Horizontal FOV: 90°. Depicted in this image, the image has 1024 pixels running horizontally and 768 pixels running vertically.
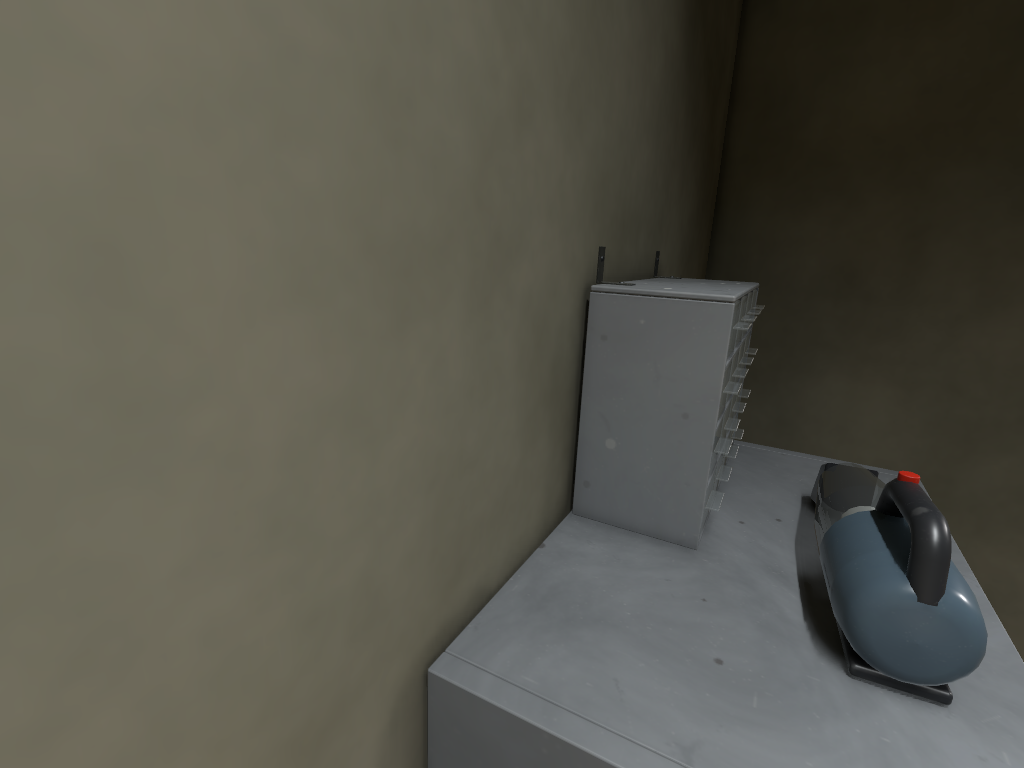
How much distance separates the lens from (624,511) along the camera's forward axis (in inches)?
25.26

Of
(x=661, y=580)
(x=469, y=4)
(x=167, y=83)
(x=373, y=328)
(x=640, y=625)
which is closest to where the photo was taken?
(x=167, y=83)

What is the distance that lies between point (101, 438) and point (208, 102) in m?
0.137

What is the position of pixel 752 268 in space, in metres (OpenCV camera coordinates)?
(0.641, -0.308, 1.362)

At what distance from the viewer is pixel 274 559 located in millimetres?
269

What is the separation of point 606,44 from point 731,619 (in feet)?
1.988

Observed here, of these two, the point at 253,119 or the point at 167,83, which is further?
the point at 253,119

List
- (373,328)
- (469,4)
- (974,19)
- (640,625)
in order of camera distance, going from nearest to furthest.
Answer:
(373,328)
(469,4)
(640,625)
(974,19)

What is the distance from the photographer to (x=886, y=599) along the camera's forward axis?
0.401m

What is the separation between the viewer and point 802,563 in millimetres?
591

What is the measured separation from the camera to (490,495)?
0.477 m

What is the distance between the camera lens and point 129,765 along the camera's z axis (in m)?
0.219

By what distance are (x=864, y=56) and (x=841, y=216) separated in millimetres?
348

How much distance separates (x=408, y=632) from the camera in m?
0.392

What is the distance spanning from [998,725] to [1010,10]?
4.514ft

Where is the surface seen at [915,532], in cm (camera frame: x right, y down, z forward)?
(31.7, 11.7, 40.1)

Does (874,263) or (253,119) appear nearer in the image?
(253,119)

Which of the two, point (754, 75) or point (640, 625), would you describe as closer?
point (640, 625)

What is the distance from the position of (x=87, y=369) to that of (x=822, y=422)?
1532 mm

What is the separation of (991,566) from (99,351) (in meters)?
1.754

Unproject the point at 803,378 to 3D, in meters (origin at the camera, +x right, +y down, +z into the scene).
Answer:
(0.774, -0.015, 1.358)

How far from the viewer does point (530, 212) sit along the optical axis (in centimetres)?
45.9

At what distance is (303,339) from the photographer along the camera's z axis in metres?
0.263
